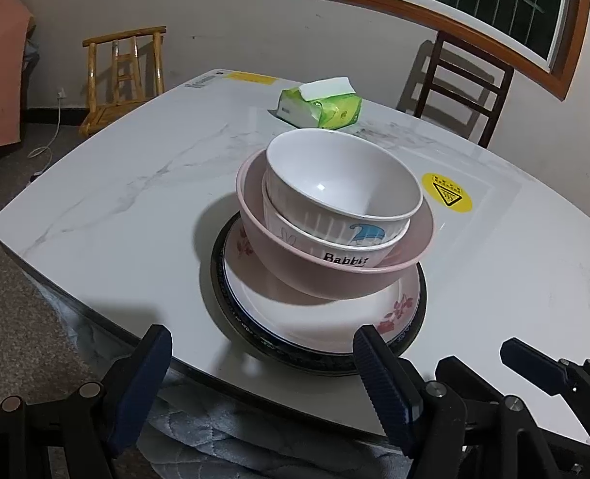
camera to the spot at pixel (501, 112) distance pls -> That's 1008 mm.
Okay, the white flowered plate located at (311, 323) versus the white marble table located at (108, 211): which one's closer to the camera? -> It's the white flowered plate.
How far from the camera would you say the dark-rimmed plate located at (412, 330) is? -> Around 228 mm.
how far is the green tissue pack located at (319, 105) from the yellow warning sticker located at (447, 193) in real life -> My estimate is 253 mm.
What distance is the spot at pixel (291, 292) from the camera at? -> The depth is 248 mm.
